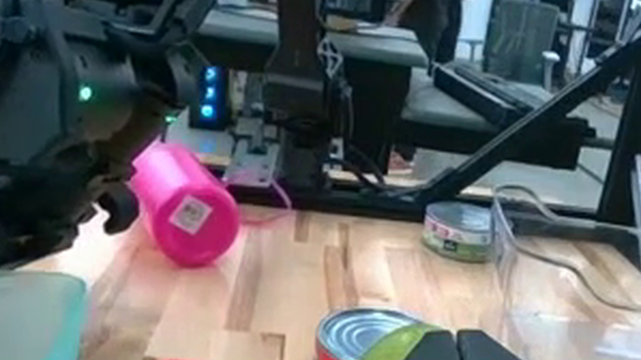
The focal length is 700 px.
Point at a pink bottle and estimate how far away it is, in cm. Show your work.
Position in the image: (189, 211)
Edge pixels: (150, 234), (212, 175)
Apparent span = sqrt((212 - 150)^2 + (234 - 175)^2) = 86 px
Real span: about 6.8 cm
Distance from the camera = focal length * real span / apparent span = 700 * 6.8 / 86 = 55.3 cm
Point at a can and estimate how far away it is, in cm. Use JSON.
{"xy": [352, 328], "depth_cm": 44.5}
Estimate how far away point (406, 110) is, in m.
1.14
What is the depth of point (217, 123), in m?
1.06
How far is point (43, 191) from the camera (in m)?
0.39
